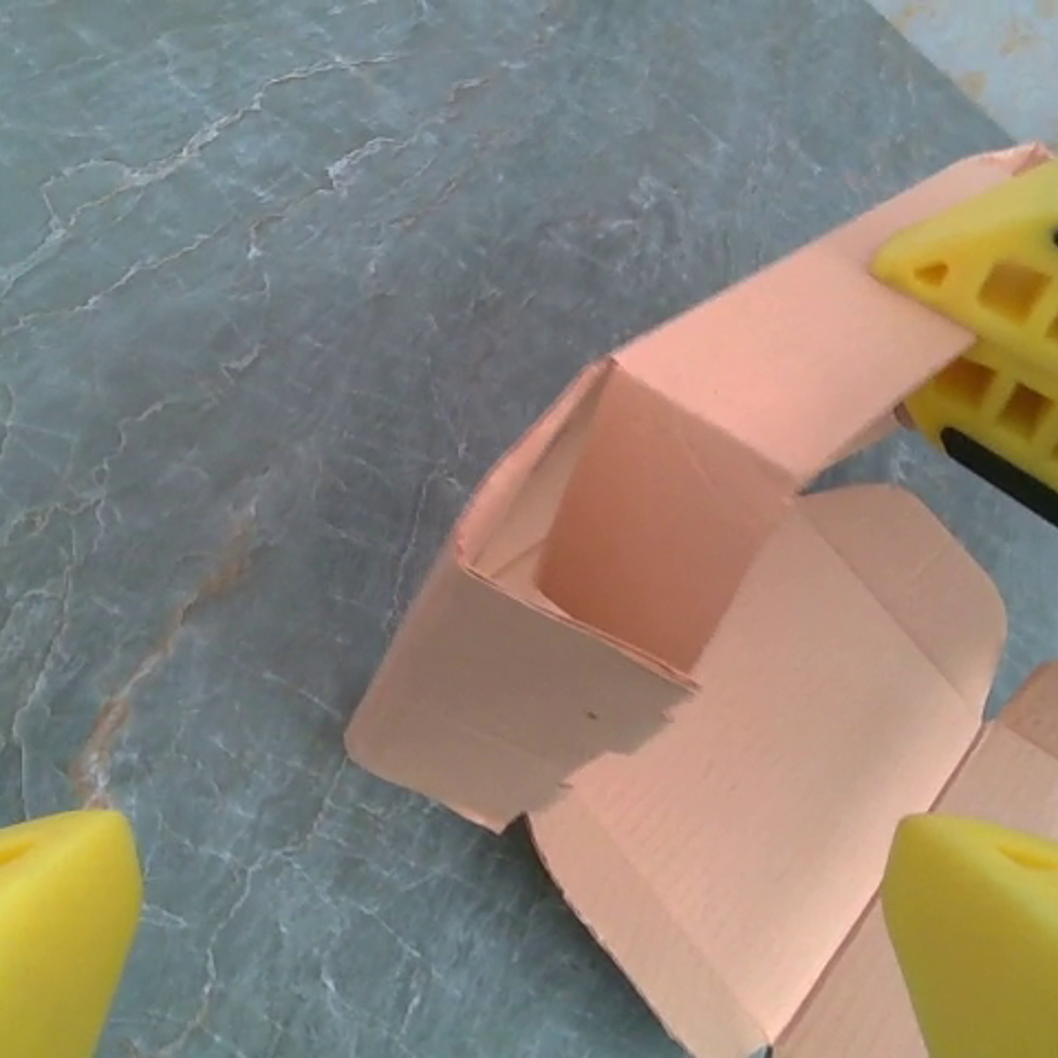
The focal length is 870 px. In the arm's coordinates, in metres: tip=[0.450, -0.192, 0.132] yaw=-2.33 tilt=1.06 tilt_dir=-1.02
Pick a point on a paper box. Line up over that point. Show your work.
Paper box: at (774, 706)
Going straight down, the gripper lands at: (292, 953)
Offset right in the image ≈ 0.138 m
Offset up in the image ≈ 0.073 m
Image right, in the arm's axes = (cos(yaw), sin(yaw)) = (cos(-2.33), sin(-2.33)) = (-0.688, -0.725)
Image up, in the arm's axes = (-sin(yaw), cos(yaw)) = (0.725, -0.688)
Move = offset right × image right + offset up × image up = 0.138 × (-0.688, -0.725) + 0.073 × (0.725, -0.688) = (-0.042, -0.150) m
New position = tip + move = (0.450, -0.192) + (-0.042, -0.150) = (0.408, -0.342) m
Length of the move = √((-0.042)² + (-0.150)²) = 0.156 m
Already lined up (within 0.02 m)? 0.156 ≥ 0.02, so no
